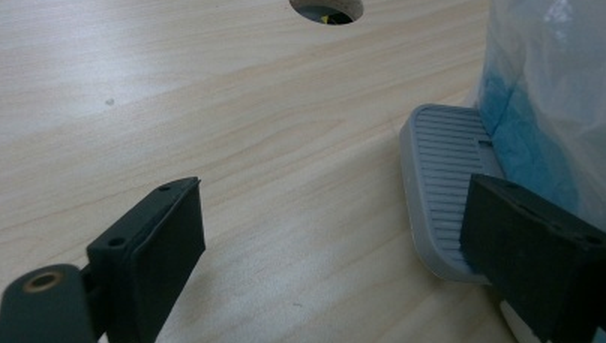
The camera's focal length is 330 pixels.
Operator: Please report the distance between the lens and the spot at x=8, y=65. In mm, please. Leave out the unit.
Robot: 154
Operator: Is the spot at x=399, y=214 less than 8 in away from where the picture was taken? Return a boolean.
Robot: True
